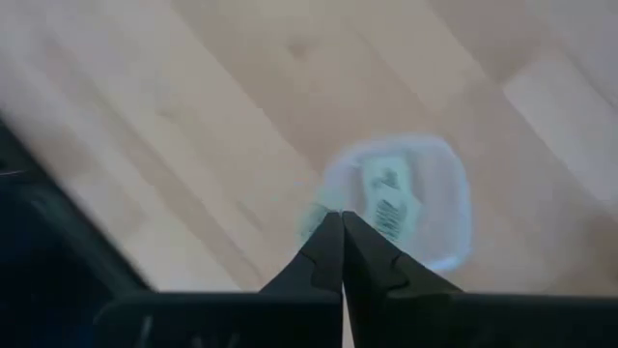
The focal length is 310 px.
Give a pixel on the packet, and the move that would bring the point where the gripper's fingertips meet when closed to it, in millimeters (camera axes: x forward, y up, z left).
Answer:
(309, 218), offset (145, -18, 10)

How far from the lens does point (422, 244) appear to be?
0.242m

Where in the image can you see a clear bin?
(435, 208)

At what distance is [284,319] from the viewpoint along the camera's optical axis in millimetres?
35

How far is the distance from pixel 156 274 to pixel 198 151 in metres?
0.122

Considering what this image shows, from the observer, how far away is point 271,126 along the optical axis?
25.0 centimetres

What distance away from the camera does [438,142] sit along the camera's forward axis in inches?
9.06

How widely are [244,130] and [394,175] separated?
0.124m

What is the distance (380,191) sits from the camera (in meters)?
0.243

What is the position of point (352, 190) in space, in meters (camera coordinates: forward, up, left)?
(0.246, -0.013, -0.034)

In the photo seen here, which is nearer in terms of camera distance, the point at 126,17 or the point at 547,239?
the point at 547,239

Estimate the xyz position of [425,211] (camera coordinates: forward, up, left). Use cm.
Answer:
(23.9, -2.8, -8.9)

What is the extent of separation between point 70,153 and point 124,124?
6.3cm

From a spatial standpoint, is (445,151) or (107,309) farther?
(445,151)

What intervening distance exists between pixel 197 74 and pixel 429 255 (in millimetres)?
234

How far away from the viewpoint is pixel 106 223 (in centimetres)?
28.7

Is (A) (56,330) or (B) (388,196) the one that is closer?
(B) (388,196)

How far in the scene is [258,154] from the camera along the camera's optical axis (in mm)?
255

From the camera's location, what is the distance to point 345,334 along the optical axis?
0.259 metres
